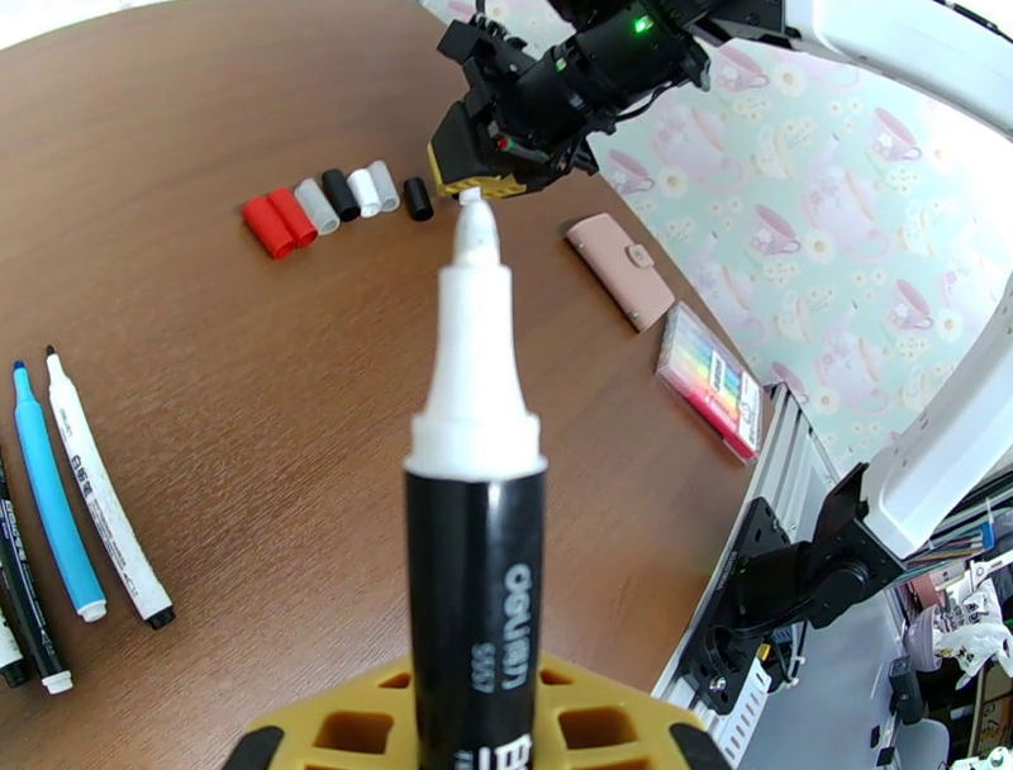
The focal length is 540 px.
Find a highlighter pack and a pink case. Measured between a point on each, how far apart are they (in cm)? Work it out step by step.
Highlighter pack: at (713, 395), depth: about 43.0 cm
Pink case: at (619, 267), depth: about 43.1 cm
Gap in the image plane: about 13.6 cm
Depth gap = 43.1 - 43.0 = 0.1 cm
Distance = sqrt(gap in the image plane^2 + depth gap^2) = sqrt(13.6^2 + 0.1^2) = 13.6 cm
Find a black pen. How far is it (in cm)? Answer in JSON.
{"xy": [475, 608], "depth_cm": 5.0}
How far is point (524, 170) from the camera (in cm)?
30.9
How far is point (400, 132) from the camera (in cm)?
38.5
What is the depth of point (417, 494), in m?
0.052
